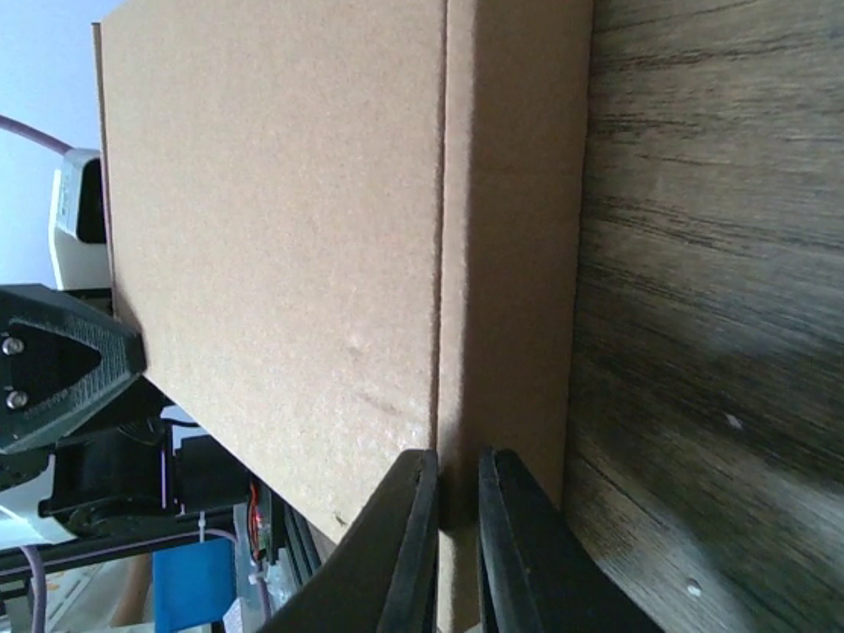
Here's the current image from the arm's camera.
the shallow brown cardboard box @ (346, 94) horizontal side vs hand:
left
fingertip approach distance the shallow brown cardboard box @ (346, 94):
0.038 meters
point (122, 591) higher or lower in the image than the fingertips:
lower
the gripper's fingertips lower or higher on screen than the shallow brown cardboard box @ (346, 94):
lower
